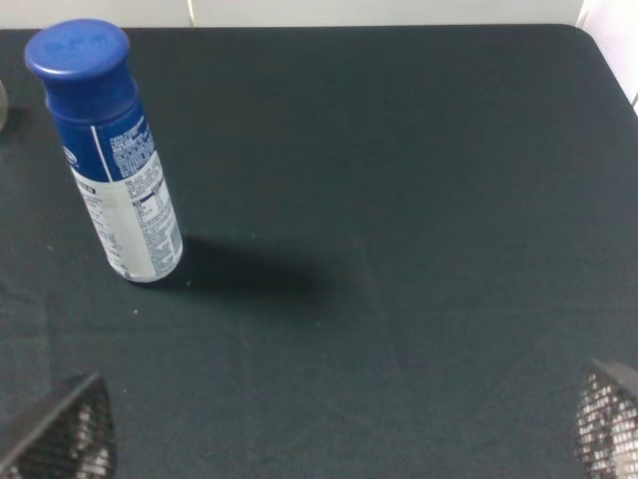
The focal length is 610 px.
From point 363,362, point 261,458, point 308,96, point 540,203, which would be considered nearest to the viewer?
point 261,458

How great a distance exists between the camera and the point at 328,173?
509 mm

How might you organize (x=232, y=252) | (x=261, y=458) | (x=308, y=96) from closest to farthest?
1. (x=261, y=458)
2. (x=232, y=252)
3. (x=308, y=96)

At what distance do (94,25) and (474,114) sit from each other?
0.358m

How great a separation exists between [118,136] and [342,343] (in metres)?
0.194

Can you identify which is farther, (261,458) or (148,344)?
(148,344)

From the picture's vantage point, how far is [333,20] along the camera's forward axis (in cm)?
63.9

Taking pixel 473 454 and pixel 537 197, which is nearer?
pixel 473 454

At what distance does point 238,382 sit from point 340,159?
8.58 inches

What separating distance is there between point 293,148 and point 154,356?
0.718 feet

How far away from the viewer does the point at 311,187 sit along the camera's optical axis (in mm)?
499

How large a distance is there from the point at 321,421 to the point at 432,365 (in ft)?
0.272

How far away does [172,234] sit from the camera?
16.42 inches

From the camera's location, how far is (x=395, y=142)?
53.6 centimetres

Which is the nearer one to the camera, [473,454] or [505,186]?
[473,454]

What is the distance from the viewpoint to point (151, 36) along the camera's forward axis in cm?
62.3

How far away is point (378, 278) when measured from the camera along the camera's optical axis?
44.4 cm

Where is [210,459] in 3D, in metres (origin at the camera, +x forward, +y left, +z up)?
(0.361, 0.065, -0.129)

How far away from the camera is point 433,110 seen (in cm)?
56.5

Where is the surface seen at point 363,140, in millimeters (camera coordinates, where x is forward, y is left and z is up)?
(536, -37, 88)

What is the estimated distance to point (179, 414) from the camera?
1.236ft

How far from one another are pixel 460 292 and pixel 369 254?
7.2 cm

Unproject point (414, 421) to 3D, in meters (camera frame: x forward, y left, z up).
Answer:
(0.380, -0.058, -0.113)
